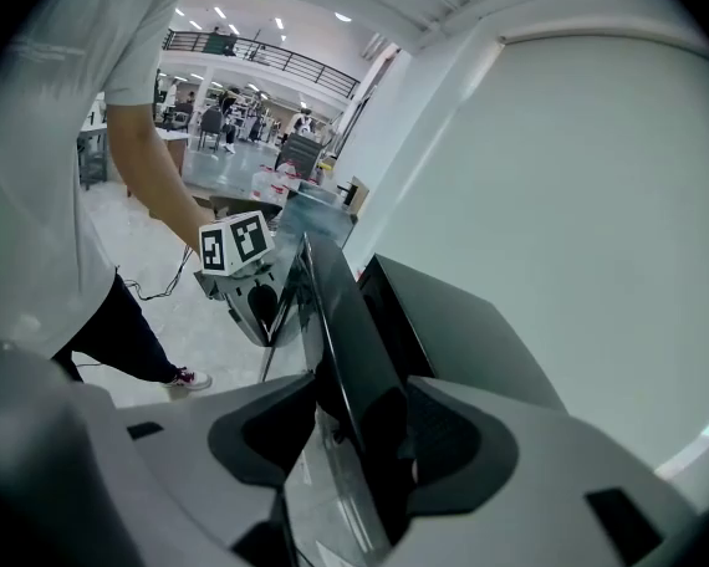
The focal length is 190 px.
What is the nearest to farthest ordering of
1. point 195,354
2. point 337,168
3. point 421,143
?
point 195,354
point 421,143
point 337,168

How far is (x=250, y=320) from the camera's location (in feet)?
0.847

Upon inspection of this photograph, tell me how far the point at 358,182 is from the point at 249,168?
253.7cm

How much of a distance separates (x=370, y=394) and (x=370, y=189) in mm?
1429

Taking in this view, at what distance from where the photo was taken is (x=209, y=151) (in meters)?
2.652

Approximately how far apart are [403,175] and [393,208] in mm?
244

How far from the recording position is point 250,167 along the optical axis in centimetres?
281.3

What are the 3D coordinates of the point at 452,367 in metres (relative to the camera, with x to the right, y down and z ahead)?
(0.081, 0.071, 0.138)

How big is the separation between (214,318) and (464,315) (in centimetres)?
137.7

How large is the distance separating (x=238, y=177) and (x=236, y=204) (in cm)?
200.2

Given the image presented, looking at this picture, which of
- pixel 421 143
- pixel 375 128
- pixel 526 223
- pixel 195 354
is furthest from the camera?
pixel 375 128

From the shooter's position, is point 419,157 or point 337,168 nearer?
point 419,157

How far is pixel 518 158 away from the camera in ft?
1.768

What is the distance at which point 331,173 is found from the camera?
2.994m

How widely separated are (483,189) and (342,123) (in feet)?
19.408

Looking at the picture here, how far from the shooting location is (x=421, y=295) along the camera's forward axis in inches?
8.35

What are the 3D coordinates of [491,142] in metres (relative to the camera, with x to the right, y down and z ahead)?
(0.665, -0.694, 0.657)

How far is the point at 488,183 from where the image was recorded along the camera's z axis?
675 mm

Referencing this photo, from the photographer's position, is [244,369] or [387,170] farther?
[387,170]

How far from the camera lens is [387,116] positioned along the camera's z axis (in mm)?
1410

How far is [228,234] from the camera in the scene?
8.00 inches

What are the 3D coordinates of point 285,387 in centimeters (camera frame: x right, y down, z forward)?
(-3.5, 5.2, 8.4)
